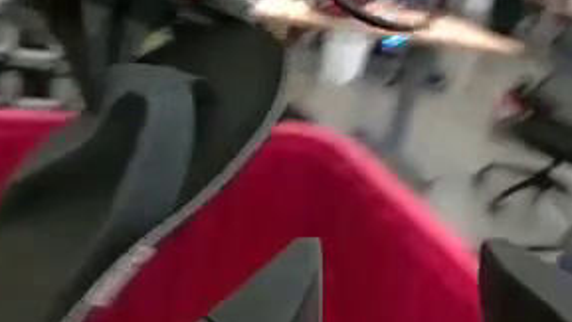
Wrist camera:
checking depth order, point 157,234 or point 515,251 nearer the camera?
Closer: point 515,251
checking depth order, point 412,291 or point 129,159 nearer the camera?
Closer: point 129,159
checking depth order, point 262,309 or point 2,238 nearer the camera?
Closer: point 262,309
what depth is point 339,186 at
Point 339,186 sits about 19.2 inches away.
How much is the distance from point 129,159 to point 262,309?
Estimated: 10.4 inches.
How far apart are point 515,251 and point 339,186 in real space, point to point?
Roughly 15.4 inches in a straight line.
